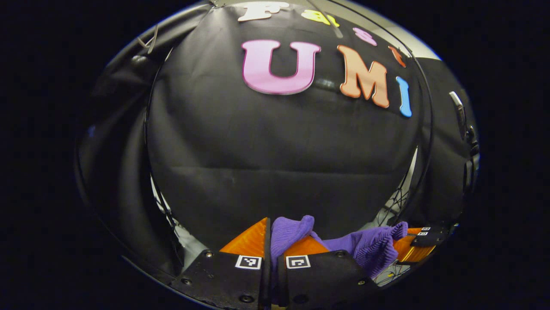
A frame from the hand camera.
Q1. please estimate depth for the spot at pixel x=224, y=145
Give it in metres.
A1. I'd estimate 0.419 m.

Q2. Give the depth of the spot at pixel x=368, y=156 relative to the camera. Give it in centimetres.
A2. That's 49.8 cm.

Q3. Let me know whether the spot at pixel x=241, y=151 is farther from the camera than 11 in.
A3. Yes

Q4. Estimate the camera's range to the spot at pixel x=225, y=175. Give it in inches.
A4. 17.3 in, roughly.

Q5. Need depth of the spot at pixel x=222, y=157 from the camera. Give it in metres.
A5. Roughly 0.425 m.

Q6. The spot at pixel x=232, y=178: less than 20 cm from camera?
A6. No

